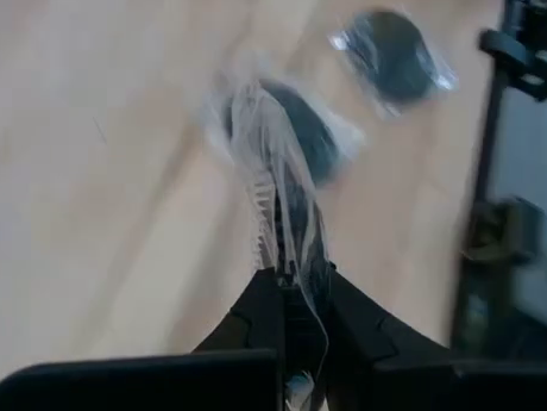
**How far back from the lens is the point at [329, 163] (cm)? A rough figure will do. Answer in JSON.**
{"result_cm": 30}

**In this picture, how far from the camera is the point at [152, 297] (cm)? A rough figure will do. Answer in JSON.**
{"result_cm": 24}

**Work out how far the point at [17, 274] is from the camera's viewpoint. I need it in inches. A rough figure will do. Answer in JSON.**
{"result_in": 9}

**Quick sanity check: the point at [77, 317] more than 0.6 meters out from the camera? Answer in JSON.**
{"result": false}

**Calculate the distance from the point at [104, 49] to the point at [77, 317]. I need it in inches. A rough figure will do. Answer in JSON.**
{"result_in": 8}

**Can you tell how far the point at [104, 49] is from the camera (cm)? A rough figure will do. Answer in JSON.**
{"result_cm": 29}

